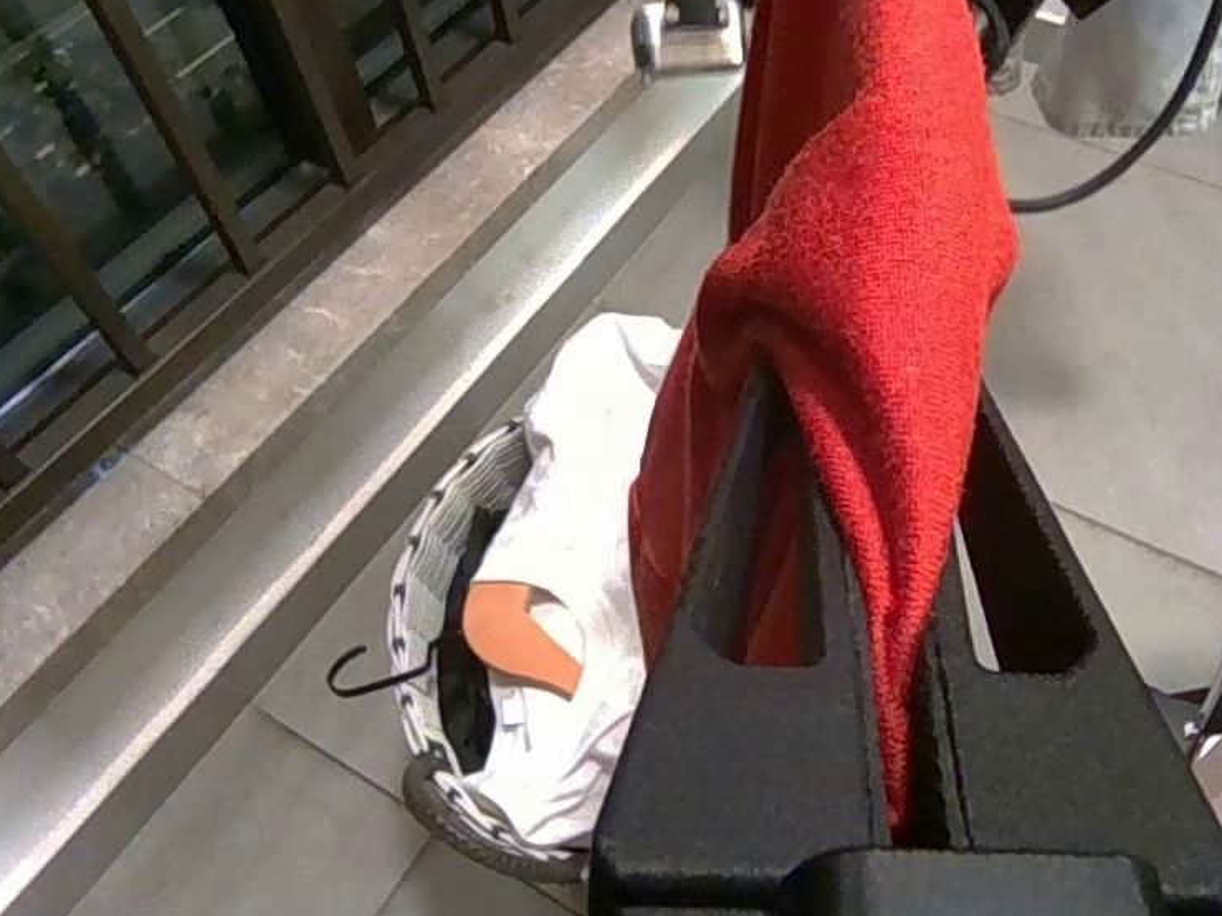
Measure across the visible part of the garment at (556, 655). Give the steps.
Real size ≈ 39.7 cm
Edges: (538, 843), (589, 321)
Apparent size = sqrt((589 - 538)^2 + (843 - 321)^2) = 524 px
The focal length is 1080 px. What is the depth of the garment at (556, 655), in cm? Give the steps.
Depth = focal length * real size / apparent size = 1080 * 39.7 / 524 = 81.8 cm
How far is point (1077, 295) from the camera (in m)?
1.417
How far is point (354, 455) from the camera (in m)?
1.088
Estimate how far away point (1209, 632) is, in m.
1.137
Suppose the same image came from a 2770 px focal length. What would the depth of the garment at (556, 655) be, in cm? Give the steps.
Depth = focal length * real size / apparent size = 2770 * 39.7 / 524 = 209.9 cm
